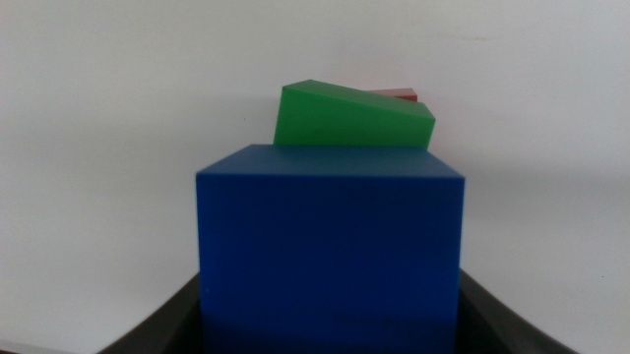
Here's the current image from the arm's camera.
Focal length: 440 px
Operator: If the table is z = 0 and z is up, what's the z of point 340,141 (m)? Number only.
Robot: 0.095
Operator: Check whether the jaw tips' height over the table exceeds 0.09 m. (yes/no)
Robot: yes
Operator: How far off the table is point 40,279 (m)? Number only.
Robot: 0.000
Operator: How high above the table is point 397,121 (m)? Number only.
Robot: 0.095
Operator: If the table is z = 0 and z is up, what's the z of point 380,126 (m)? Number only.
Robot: 0.095
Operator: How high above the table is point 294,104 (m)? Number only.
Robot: 0.097
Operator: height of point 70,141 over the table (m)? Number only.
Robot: 0.000
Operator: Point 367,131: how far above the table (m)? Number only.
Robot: 0.095
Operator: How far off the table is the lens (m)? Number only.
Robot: 0.240
